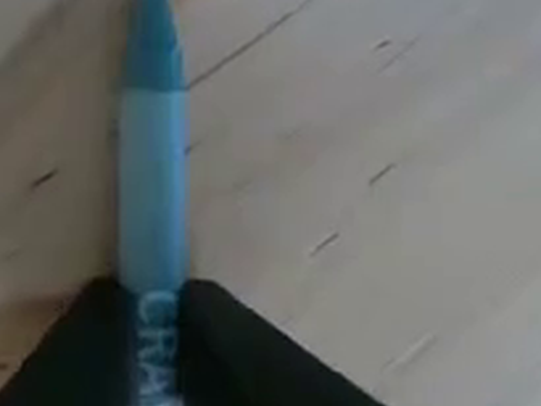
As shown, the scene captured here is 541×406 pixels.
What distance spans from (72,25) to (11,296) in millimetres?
33

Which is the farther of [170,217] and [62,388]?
[170,217]

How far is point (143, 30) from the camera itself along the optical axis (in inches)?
3.72

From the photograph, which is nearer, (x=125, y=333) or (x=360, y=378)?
(x=125, y=333)

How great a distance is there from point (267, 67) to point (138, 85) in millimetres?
16

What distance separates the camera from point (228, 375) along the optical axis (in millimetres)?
82

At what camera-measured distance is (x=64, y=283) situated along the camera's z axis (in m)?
0.099

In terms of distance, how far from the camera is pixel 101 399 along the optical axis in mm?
73

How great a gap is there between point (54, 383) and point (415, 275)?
0.053 metres

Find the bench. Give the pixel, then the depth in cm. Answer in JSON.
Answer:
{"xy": [486, 11], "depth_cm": 11.0}

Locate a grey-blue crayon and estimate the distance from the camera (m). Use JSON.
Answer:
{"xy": [149, 148], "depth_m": 0.096}

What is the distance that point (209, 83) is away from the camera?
0.330 feet

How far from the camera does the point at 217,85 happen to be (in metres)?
0.101

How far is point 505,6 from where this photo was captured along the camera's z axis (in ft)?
0.362

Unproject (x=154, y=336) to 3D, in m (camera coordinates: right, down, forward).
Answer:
(-0.014, 0.015, 0.099)

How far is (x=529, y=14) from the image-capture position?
11.1 cm

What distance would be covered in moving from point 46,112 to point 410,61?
4.4 cm

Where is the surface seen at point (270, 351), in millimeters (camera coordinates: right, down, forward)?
(0, 15, 87)
